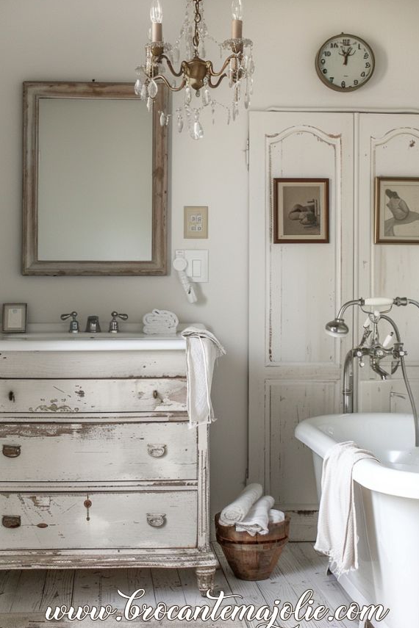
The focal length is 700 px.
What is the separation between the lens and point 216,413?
346 cm

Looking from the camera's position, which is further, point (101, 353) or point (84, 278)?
point (84, 278)

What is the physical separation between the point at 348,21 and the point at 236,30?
1702mm

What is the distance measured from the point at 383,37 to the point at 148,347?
203 cm

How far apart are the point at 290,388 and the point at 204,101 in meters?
1.78

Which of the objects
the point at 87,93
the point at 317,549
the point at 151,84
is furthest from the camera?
the point at 87,93

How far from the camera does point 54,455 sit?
107 inches

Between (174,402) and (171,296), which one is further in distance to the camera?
(171,296)

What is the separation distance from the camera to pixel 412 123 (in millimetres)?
3486

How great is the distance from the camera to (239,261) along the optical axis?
3.46 metres

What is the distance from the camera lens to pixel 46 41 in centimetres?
336

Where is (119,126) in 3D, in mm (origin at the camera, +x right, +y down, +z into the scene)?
(-429, -893, 3348)

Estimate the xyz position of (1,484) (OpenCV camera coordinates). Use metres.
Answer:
(-0.80, 0.65, 2.70)

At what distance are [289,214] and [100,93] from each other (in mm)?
1070

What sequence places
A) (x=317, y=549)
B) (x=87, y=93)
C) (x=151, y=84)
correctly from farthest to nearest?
1. (x=87, y=93)
2. (x=317, y=549)
3. (x=151, y=84)

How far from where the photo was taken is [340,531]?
2.28 metres

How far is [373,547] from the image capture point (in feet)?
7.52

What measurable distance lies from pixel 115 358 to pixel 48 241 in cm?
89

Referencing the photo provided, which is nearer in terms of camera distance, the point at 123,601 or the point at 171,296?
the point at 123,601

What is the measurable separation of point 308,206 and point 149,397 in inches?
52.2

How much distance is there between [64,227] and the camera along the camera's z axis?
10.9 feet

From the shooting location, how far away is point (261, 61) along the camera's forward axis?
11.3ft

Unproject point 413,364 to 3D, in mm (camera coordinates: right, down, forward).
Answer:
(1024, 254, 3524)
